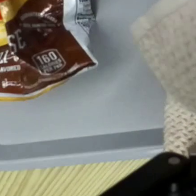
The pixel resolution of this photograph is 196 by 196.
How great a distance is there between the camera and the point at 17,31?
0.22m

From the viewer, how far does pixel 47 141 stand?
1.046 feet

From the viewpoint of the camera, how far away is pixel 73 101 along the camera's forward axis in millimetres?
291

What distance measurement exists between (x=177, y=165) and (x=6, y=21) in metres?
0.15

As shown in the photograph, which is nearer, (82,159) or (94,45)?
(94,45)

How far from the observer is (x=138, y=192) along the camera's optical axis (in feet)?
0.34

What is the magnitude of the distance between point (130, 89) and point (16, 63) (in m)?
0.09

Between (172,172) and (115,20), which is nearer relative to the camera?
(172,172)

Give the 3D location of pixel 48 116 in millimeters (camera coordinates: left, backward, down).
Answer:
(43, -306, 17)

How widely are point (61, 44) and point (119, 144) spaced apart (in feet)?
0.34

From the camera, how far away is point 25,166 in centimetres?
32.2

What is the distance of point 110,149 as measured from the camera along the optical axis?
288 millimetres

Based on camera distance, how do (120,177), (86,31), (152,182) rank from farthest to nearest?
(120,177) → (86,31) → (152,182)

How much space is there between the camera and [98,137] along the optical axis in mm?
299

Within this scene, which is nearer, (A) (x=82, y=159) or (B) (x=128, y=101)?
(B) (x=128, y=101)

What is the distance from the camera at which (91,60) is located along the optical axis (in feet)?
0.69

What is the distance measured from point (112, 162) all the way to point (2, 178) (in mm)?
121

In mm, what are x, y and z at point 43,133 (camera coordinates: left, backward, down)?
(48, -317, 33)

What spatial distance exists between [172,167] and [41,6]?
0.16 meters

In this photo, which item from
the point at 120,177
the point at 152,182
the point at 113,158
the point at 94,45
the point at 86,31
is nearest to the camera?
the point at 152,182

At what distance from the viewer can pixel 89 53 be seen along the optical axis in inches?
8.33

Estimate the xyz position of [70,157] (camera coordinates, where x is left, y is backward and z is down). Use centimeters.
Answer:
(2.3, -30.2, 5.3)

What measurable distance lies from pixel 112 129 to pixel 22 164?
9.1 centimetres
